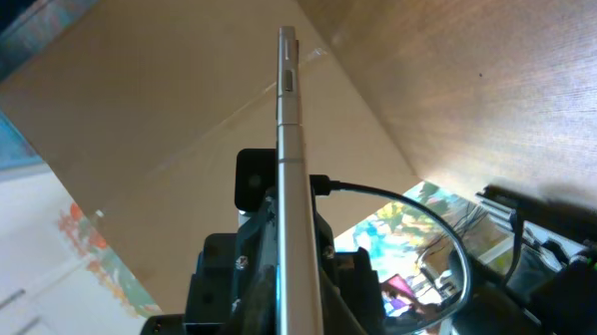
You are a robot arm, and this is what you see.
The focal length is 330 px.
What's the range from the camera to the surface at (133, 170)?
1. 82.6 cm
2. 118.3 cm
1.
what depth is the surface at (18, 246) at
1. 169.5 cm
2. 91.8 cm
1.
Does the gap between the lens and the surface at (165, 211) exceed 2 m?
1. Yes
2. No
2.
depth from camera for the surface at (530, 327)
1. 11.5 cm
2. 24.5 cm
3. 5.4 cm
2.
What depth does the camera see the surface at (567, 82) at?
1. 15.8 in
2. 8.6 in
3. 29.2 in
2.
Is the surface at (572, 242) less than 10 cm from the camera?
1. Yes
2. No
2.
